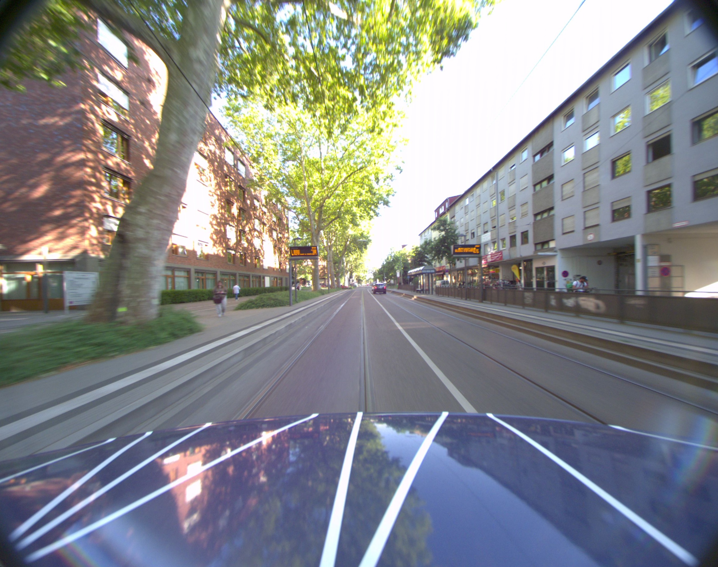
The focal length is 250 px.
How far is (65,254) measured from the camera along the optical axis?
14.9m

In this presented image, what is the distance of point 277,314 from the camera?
11.6 m

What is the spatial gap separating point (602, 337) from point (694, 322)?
167cm

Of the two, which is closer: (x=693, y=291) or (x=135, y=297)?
(x=135, y=297)

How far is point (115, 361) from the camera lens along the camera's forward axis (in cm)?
460

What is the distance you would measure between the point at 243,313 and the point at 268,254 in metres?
32.9

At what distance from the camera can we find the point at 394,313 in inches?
536

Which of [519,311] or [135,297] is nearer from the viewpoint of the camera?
[135,297]

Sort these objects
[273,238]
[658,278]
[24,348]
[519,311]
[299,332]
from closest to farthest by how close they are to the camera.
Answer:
[24,348] < [299,332] < [519,311] < [658,278] < [273,238]

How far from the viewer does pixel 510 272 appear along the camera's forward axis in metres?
29.5

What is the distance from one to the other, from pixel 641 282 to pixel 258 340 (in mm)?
20833

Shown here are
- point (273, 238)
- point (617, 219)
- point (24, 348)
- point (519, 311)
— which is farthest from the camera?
point (273, 238)

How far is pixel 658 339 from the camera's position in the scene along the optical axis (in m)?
5.75

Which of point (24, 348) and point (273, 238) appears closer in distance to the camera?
point (24, 348)

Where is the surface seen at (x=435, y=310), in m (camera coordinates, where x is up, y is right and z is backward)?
(-1.40, 4.36, -14.66)

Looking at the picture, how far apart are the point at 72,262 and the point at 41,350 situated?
1598 centimetres

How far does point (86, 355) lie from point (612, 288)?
100ft

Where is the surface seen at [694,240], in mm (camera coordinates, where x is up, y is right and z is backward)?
(2661, 19370, -14642)

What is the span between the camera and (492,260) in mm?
28953

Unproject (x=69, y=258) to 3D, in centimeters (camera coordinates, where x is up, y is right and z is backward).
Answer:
(162, -1721, -1491)

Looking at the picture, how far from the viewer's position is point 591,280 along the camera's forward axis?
822 inches

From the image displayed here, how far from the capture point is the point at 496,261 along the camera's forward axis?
2826cm

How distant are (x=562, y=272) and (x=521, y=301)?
13.4 metres
